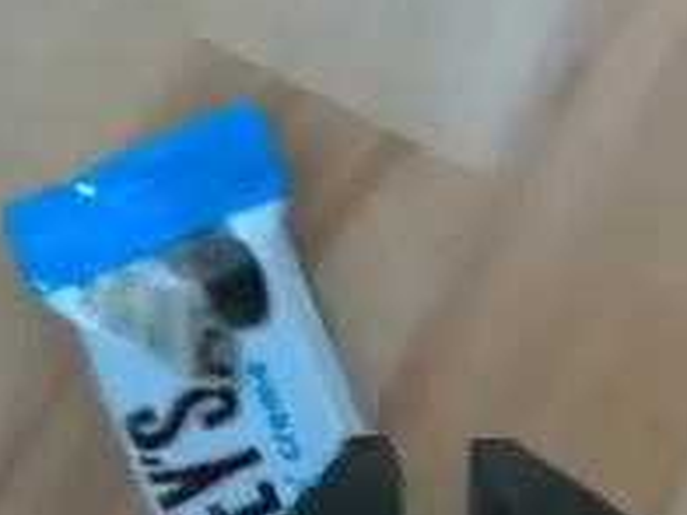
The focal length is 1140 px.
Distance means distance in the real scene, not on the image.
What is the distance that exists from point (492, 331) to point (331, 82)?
0.125ft

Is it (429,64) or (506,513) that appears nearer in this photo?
(506,513)

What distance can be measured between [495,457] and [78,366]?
2.44 inches

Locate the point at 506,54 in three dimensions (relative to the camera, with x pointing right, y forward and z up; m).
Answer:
(0.021, 0.145, 0.026)

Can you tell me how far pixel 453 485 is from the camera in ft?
0.488

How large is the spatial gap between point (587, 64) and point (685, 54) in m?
0.013

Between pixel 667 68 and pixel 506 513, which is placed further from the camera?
pixel 667 68

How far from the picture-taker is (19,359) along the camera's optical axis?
0.141 m

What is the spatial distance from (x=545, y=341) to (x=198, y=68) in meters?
0.057

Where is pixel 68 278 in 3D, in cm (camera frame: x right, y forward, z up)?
(-3.3, 13.6, -0.3)

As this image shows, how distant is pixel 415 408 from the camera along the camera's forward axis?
0.484ft

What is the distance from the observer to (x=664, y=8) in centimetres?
14.7

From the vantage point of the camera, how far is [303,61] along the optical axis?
142 millimetres

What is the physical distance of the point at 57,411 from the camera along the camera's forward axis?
14.2 cm

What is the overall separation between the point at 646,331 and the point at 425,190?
0.115 ft

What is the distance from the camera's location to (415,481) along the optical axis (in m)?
0.148

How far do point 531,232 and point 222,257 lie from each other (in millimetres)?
40

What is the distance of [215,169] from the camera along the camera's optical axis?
0.136 m

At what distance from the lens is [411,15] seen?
0.470ft

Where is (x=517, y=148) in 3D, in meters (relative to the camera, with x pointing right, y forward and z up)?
(0.022, 0.146, 0.014)
